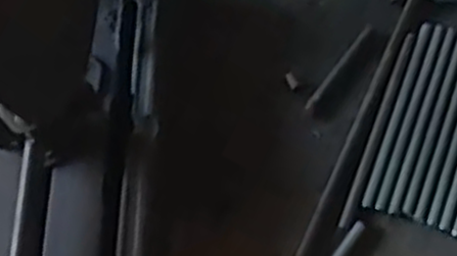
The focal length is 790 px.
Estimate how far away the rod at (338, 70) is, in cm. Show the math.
Edge pixels: (371, 25), (306, 113)
Actual size ~ 10.4 cm
Size in the image = sqrt((371 - 306)**2 + (113 - 25)**2) = 109 px
Depth = focal length * actual size / size in the image = 790 * 10.4 / 109 = 75.4 cm
